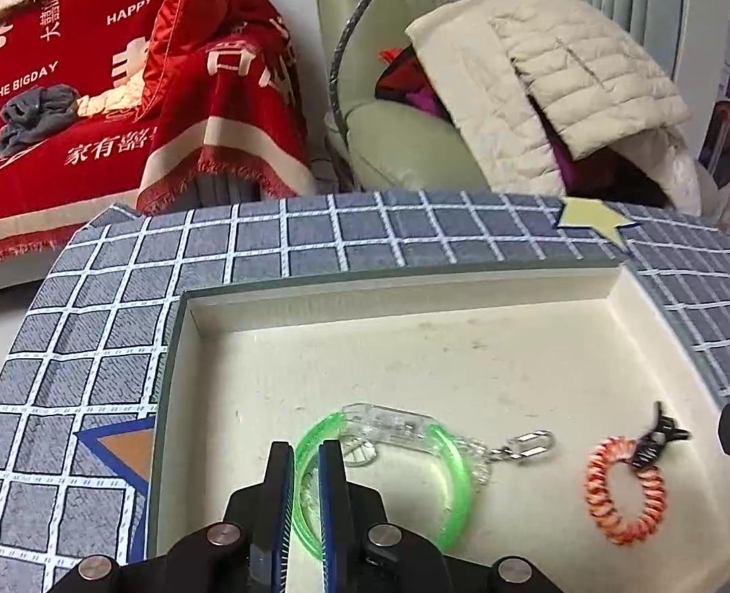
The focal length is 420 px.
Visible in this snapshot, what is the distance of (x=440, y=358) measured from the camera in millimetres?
223

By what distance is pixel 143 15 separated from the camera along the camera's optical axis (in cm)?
97.9

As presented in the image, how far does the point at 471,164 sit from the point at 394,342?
1.401 feet

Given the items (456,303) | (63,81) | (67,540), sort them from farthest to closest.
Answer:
(63,81)
(456,303)
(67,540)

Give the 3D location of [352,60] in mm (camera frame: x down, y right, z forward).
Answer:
(-579, -12, 902)

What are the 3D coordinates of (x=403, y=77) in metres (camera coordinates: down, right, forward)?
(-0.473, 0.096, 0.808)

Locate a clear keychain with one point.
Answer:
(392, 426)

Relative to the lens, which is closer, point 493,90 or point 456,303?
point 456,303

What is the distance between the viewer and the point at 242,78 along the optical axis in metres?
0.67

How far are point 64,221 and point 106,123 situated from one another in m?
0.28

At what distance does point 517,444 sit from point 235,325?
16.2cm

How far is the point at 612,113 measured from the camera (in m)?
0.48

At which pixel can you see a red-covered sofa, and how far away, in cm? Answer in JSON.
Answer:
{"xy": [68, 108], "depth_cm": 89.5}

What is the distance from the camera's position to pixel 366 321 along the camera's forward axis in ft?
0.79

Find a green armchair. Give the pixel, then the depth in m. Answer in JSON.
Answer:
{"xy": [392, 135], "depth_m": 0.630}

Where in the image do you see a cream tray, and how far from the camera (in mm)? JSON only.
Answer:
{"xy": [439, 358], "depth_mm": 223}

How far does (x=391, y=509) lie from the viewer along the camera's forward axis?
0.520 feet

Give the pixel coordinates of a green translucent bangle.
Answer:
(456, 493)

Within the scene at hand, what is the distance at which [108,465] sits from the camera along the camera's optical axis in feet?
0.53

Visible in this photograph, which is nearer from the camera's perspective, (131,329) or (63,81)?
(131,329)

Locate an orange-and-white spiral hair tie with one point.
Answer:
(621,493)

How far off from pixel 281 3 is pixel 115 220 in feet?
4.28

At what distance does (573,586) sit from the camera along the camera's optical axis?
131 mm
